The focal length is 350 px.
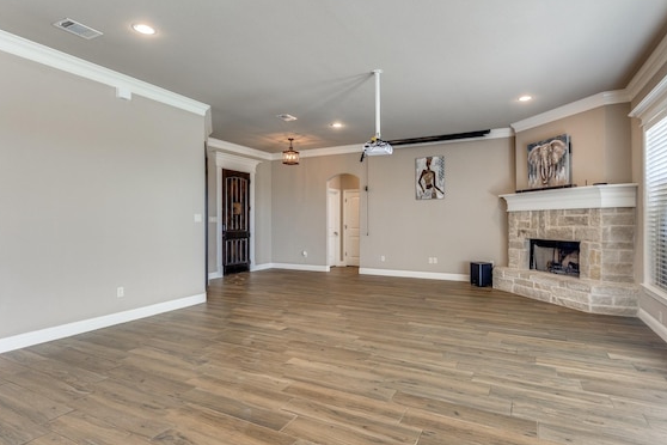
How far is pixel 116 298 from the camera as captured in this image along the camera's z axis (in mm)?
4358

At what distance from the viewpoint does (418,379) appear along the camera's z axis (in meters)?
2.74

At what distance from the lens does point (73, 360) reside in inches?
127

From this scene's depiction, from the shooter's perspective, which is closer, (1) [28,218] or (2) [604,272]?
(1) [28,218]

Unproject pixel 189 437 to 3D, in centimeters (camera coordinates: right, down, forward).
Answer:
(-83, 124, 207)

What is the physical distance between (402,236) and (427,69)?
4283 mm

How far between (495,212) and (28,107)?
7.07m

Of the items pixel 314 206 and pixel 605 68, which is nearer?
pixel 605 68

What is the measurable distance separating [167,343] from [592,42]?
16.9 ft

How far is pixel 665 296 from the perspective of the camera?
3625 millimetres

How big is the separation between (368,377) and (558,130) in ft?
16.6

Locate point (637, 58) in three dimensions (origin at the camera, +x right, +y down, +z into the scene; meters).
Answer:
(3.27, -1.77, 3.69)

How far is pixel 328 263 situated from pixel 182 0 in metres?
6.59

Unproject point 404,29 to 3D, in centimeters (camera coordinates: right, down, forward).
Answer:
(65, -176, 321)

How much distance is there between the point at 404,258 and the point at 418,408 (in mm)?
5551

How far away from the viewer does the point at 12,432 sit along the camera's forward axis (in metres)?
2.16

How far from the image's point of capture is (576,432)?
202 cm

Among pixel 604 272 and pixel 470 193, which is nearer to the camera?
pixel 604 272

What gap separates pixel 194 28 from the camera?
3.23m

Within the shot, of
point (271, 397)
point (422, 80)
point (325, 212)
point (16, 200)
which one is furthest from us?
point (325, 212)

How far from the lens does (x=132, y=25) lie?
3.20m

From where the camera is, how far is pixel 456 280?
7.15 metres

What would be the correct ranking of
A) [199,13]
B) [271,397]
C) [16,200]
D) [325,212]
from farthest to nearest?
[325,212]
[16,200]
[199,13]
[271,397]
